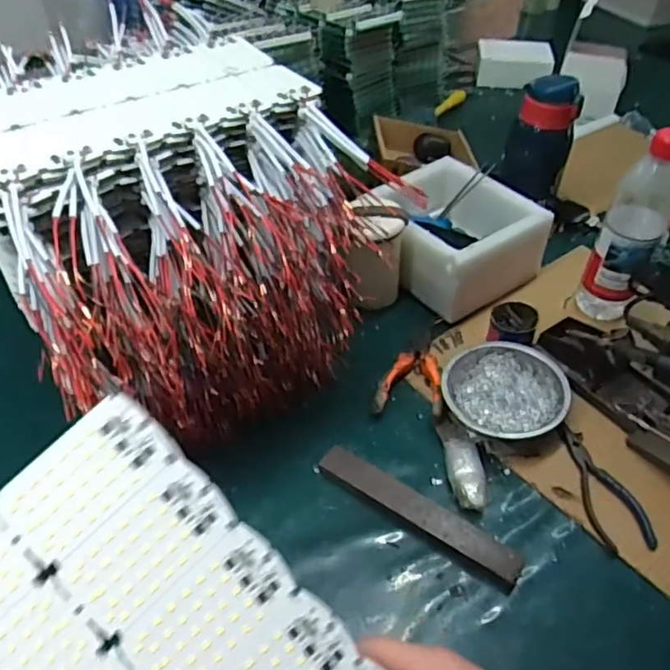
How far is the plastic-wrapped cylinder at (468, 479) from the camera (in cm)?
60.6
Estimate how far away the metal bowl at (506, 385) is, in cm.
66.1
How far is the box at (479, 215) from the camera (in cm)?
79.9
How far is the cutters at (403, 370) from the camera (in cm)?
69.8
